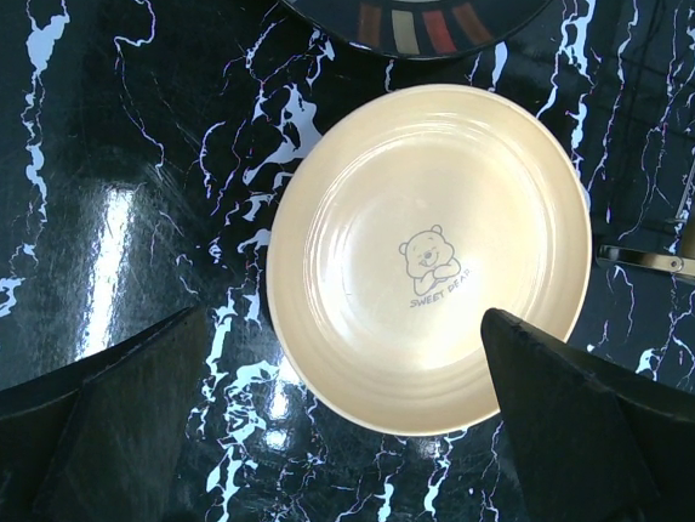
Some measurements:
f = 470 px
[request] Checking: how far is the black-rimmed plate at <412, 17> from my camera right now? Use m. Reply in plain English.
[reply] From the lens, the black-rimmed plate at <412, 17> is about 0.244 meters away.
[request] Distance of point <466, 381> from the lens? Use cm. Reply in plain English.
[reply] In camera coordinates, point <466, 381> has a depth of 29.6 centimeters.
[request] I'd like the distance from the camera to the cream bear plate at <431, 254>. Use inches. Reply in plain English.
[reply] The z-distance from the camera to the cream bear plate at <431, 254> is 11.2 inches.
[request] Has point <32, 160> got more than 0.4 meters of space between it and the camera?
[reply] no
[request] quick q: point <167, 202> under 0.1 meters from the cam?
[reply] no
